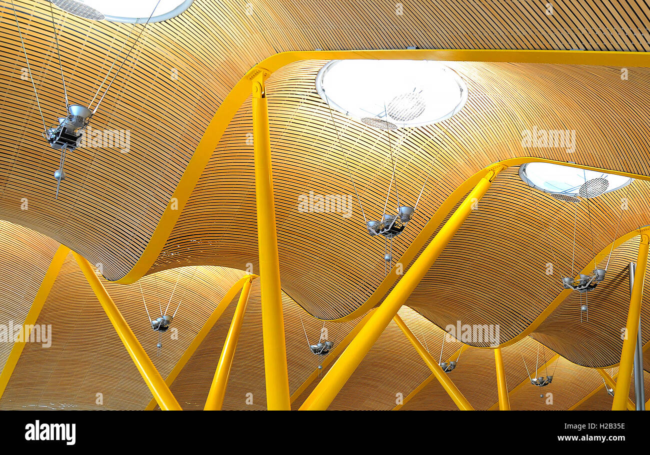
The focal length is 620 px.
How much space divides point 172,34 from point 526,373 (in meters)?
32.1

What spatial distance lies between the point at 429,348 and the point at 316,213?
17588 millimetres

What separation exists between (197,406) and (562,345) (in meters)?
18.2

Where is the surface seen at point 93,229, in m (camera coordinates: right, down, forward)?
(-5.76, 0.05, 15.48)

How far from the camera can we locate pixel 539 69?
11.9 m

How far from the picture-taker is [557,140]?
1398cm

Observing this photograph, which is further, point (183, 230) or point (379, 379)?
point (379, 379)

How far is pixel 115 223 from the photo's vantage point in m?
15.4

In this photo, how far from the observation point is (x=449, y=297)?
22.7m

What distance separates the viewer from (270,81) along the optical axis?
13391 mm

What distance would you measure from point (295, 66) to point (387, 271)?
7550 mm

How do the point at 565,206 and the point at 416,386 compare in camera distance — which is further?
the point at 416,386

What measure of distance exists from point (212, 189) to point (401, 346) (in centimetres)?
1944

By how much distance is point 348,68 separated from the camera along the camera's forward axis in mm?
14820

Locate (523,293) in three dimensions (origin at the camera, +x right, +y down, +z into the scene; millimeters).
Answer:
(7057, 2367, 22172)

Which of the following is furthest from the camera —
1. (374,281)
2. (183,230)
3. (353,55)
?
(374,281)

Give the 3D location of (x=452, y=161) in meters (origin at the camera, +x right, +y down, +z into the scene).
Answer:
(3.35, -1.75, 16.38)

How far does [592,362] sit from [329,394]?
1962 centimetres

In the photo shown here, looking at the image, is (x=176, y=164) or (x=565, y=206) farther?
(x=565, y=206)

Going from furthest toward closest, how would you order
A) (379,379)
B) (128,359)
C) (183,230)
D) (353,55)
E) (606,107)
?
(379,379) > (128,359) > (183,230) > (606,107) > (353,55)

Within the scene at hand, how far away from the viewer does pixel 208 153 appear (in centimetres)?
1401

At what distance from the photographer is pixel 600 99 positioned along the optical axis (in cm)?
1230

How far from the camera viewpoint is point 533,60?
29.7ft
